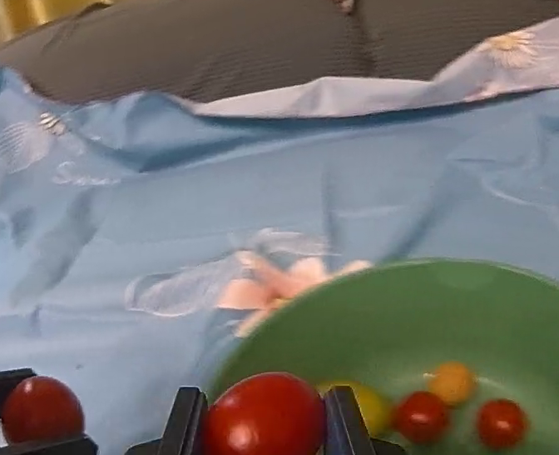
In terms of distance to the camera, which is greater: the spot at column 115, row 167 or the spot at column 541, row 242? spot at column 115, row 167
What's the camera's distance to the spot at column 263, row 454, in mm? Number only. 103
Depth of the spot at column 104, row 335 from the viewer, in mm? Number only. 374
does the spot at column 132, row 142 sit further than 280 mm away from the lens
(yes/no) Yes.
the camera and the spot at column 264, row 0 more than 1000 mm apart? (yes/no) No.
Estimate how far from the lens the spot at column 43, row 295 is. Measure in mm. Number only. 395
